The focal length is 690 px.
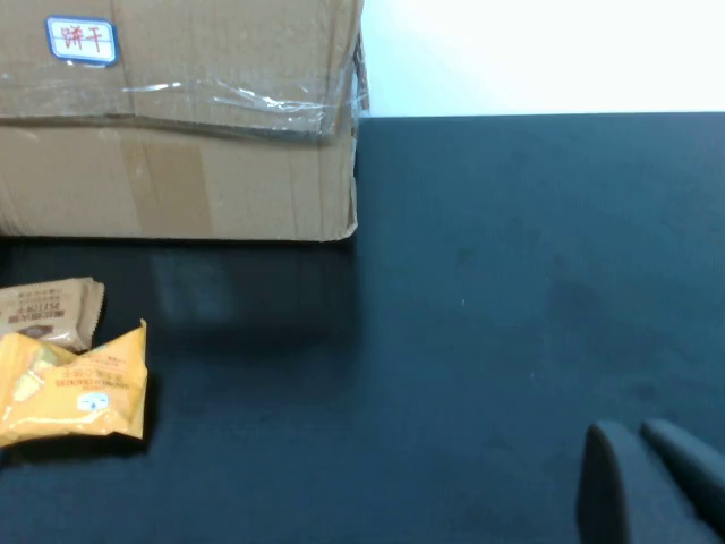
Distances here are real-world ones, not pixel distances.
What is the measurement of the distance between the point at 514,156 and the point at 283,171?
0.796 ft

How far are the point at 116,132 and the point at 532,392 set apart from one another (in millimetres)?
310

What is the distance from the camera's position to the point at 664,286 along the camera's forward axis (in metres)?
0.492

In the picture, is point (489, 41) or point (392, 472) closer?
point (392, 472)

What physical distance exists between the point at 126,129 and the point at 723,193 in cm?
47.6

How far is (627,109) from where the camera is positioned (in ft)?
2.271

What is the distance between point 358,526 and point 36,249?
315 millimetres

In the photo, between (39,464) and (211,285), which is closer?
(39,464)

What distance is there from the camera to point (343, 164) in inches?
18.25

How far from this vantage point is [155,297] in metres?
0.469

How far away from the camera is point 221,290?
0.476 m

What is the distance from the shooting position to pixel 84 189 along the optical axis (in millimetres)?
479

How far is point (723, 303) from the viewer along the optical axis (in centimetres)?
48.1

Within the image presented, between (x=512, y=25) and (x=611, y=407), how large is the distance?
1.268 ft

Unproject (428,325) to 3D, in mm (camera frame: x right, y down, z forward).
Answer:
(45, 26, 455)

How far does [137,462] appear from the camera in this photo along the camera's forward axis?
373mm

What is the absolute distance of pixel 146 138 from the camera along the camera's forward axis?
0.449 metres

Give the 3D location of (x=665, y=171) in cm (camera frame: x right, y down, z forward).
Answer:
(26.5, -10.1, 60.3)

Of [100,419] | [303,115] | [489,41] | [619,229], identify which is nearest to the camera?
[100,419]

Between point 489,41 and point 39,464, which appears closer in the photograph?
point 39,464

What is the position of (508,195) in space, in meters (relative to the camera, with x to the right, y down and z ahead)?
(0.122, -0.076, 0.570)

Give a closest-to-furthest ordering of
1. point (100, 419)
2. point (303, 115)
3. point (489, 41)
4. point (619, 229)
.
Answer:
1. point (100, 419)
2. point (303, 115)
3. point (619, 229)
4. point (489, 41)

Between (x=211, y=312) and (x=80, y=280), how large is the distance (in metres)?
0.088
